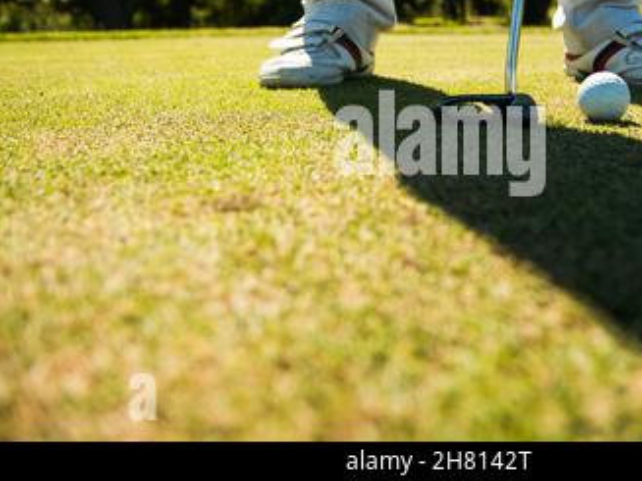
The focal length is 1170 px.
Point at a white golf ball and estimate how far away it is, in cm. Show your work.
Position in the image: (603, 97)
Opposite edges: (578, 93), (629, 103)
Size in the image = √((629 − 578)² + (103 − 93)²) = 52 px
Physical size ≈ 4.4 cm
Depth = focal length × physical size ÷ size in the image = 1170 × 4.4 ÷ 52 = 99.0 cm
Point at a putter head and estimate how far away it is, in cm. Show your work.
Position in the image: (495, 103)
Opposite edges: (436, 103), (536, 105)
Size in the image = √((536 − 436)² + (105 − 103)²) = 100 px
Physical size ≈ 8.5 cm
Depth = focal length × physical size ÷ size in the image = 1170 × 8.5 ÷ 100 = 99.5 cm
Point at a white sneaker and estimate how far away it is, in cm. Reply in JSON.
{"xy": [641, 61], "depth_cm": 121.9}
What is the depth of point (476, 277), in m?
0.68
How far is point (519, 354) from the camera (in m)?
0.63
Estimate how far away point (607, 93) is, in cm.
99.0
